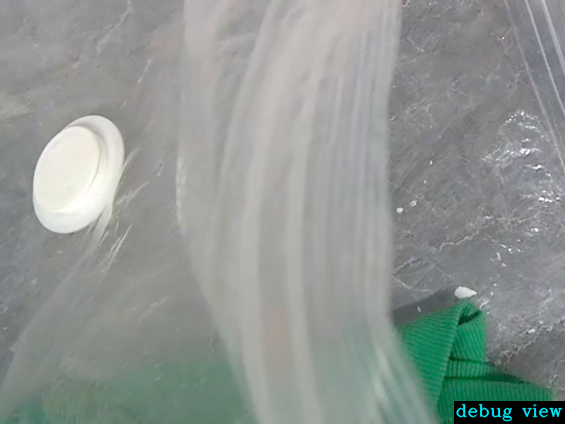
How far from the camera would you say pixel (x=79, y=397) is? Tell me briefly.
The distance between the lens and pixel (x=79, y=397) is 26.2 cm.
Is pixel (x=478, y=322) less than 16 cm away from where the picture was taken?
Nope.
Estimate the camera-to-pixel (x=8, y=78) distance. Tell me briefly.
The camera is separated from pixel (x=8, y=78) by 34.6 cm.
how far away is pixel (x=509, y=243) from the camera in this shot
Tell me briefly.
Pixel (x=509, y=243) appears at a camera distance of 25.4 cm.
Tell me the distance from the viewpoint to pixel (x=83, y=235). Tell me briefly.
Pixel (x=83, y=235) appears at a camera distance of 29.7 cm.
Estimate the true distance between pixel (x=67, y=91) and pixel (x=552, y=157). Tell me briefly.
The actual distance between pixel (x=67, y=91) and pixel (x=552, y=157) is close to 26.2 cm.
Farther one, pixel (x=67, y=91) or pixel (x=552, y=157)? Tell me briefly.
Given pixel (x=67, y=91) and pixel (x=552, y=157), the farther one from the lens is pixel (x=67, y=91).
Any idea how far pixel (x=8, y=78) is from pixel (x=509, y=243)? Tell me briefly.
Pixel (x=8, y=78) and pixel (x=509, y=243) are 28.7 cm apart.
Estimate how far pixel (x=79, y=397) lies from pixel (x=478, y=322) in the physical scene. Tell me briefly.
The straight-line distance between pixel (x=478, y=322) and pixel (x=79, y=397) is 16.9 cm.
